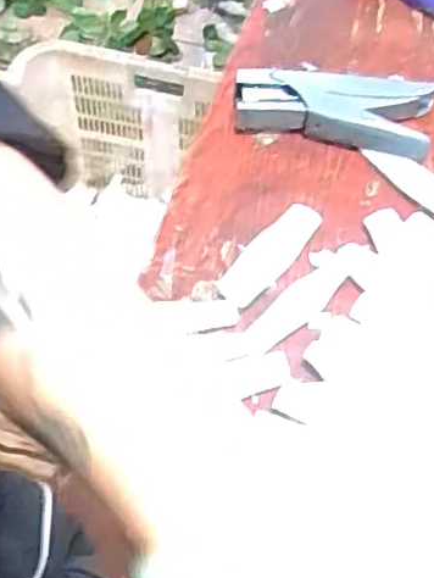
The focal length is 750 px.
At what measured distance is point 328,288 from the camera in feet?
1.630

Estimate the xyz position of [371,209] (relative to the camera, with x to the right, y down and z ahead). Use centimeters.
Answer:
(11.1, -5.8, 54.1)

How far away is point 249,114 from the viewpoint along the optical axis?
578 mm

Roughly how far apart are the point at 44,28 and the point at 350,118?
5.208ft

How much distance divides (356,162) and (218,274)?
147mm

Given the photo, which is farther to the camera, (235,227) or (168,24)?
(168,24)

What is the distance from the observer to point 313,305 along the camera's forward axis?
1.611 feet

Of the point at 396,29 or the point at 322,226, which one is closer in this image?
the point at 322,226

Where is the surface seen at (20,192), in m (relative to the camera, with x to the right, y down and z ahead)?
(-0.072, -0.035, 0.271)

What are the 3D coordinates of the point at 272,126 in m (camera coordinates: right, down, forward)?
(0.042, -0.125, 0.576)

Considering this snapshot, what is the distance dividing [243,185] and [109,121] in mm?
952

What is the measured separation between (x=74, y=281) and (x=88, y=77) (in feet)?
3.710

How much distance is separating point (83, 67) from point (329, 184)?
35.91 inches

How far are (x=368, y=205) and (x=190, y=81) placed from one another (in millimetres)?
846

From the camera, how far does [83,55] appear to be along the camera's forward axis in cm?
132.6

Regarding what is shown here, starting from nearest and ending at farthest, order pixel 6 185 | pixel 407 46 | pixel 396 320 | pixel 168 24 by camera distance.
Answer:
1. pixel 6 185
2. pixel 396 320
3. pixel 407 46
4. pixel 168 24

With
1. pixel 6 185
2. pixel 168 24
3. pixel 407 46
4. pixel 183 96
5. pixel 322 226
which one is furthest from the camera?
pixel 168 24

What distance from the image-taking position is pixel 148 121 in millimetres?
1421

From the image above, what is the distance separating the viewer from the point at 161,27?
1.860 metres

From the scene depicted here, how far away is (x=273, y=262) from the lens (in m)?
0.506

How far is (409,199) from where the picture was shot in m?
0.544

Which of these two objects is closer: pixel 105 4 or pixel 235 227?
pixel 235 227

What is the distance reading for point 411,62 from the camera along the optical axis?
0.639m
